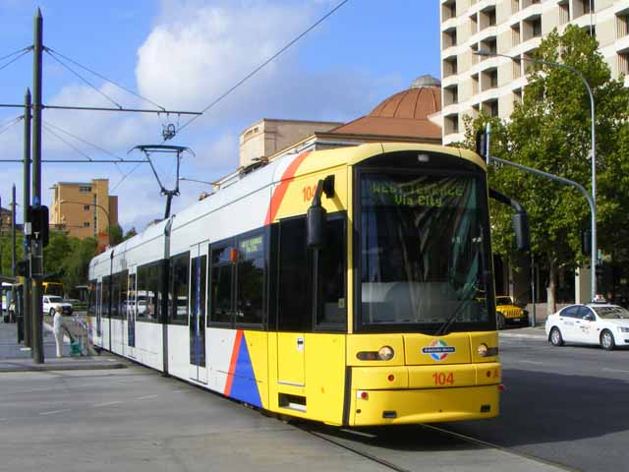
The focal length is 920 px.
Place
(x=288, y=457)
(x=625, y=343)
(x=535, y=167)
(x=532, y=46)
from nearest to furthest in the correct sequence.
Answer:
(x=288, y=457), (x=625, y=343), (x=535, y=167), (x=532, y=46)

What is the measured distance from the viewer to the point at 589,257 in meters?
41.5

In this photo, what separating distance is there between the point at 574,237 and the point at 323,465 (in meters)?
35.0

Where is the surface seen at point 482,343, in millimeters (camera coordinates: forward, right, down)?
(9644, 1754, 1127)

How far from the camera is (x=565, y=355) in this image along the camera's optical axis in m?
25.1

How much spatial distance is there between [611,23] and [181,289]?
44.6 m

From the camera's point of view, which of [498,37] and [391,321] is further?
[498,37]

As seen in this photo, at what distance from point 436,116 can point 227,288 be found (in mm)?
66543

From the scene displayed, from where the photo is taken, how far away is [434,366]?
932cm

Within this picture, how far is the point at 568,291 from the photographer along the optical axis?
58.0 metres

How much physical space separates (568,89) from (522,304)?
21959 millimetres

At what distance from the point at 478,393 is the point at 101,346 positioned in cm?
1964

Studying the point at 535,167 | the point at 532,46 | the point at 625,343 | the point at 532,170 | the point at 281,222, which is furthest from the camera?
the point at 532,46

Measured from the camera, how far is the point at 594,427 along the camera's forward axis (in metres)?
11.1

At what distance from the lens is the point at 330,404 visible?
31.2 ft

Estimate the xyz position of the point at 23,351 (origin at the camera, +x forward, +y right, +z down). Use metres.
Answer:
(27.94, -8.87, 3.51)

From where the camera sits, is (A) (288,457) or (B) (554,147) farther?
(B) (554,147)

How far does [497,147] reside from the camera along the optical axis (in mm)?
45590

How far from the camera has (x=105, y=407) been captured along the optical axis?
1383 centimetres

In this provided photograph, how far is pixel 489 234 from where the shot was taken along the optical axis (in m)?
10.1

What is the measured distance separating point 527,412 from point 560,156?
31918 millimetres

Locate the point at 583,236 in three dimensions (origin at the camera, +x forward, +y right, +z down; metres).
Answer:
(34.31, 10.01, 0.02)

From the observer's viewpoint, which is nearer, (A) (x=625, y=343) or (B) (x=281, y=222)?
(B) (x=281, y=222)
